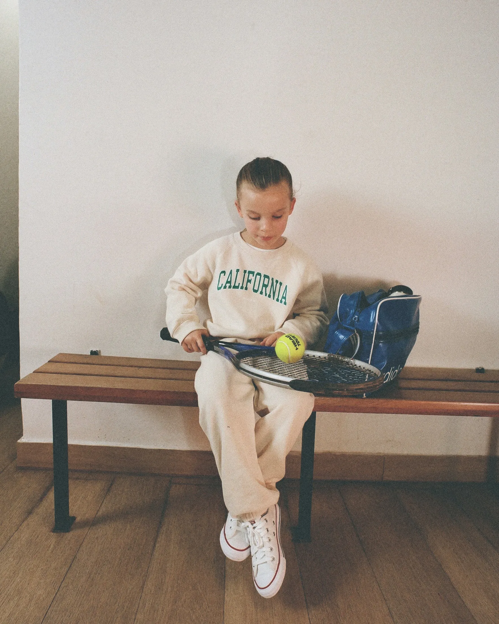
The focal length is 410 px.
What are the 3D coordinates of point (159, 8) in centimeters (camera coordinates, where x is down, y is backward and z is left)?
(-109, -149, 32)

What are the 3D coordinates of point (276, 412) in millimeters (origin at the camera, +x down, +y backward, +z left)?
(304, -1256, -83)

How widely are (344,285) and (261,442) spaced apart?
2.43 feet

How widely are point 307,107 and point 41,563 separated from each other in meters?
1.77

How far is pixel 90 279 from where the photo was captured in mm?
1678

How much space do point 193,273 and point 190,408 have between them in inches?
23.2

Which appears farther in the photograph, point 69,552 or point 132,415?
point 132,415

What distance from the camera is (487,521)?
1587 mm

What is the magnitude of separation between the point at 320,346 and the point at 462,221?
76 centimetres

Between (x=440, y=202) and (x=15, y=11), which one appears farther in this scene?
(x=15, y=11)

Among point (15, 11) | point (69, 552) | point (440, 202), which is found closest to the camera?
point (69, 552)

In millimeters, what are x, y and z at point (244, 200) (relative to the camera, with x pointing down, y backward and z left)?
(-373, -1387, 16)

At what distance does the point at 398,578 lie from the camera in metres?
1.27

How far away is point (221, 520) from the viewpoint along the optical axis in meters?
1.50

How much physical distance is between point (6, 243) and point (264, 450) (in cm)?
232

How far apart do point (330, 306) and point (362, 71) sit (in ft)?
2.93

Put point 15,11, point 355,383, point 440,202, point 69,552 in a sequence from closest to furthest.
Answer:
point 355,383 < point 69,552 < point 440,202 < point 15,11

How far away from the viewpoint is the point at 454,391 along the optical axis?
57.2 inches

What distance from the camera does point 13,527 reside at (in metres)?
1.40

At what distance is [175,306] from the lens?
4.82 feet

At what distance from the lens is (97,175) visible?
1.60m

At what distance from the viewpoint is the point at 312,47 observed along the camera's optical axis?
1518mm

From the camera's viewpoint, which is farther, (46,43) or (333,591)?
(46,43)
